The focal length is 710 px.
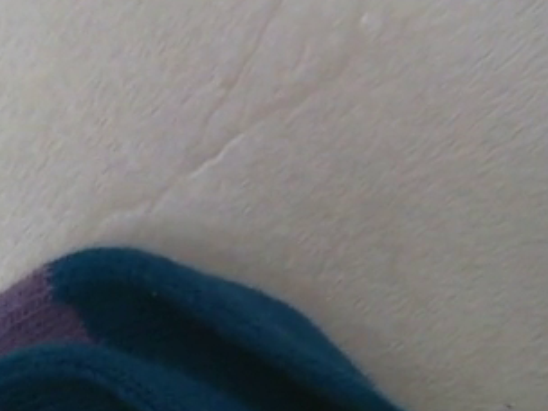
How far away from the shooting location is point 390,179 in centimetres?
11.7

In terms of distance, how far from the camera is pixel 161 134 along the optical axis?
0.387ft

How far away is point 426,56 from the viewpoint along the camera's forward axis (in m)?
0.118

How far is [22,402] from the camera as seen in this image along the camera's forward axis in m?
0.110

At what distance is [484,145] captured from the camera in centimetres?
11.7

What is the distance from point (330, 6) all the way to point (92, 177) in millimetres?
49

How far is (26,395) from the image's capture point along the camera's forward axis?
0.362 feet

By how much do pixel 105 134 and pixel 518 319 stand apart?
74 millimetres

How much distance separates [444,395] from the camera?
0.377 ft

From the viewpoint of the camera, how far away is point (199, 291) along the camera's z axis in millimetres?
113

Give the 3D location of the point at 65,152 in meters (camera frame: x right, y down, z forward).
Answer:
(-0.035, -0.009, 0.118)

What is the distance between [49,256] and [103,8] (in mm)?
43

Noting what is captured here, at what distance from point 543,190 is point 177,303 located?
6.1 centimetres

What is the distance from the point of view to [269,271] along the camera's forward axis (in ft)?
0.382

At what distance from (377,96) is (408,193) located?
0.017m

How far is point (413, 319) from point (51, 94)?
0.071 m

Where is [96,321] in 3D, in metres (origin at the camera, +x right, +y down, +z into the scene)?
(-0.029, 0.019, 0.114)

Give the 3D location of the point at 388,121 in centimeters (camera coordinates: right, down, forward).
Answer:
(1.8, -1.4, 11.7)
